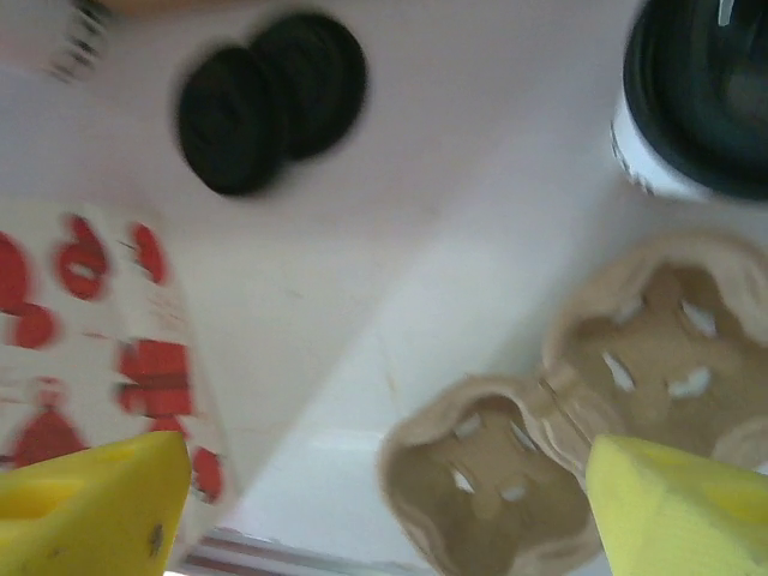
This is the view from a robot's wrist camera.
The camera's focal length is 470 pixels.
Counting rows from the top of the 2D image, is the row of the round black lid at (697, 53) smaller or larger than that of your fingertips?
smaller
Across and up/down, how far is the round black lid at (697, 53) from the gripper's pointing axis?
83 mm to the right, 72 mm up
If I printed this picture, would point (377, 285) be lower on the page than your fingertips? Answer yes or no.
no
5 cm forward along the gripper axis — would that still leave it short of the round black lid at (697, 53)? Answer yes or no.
yes
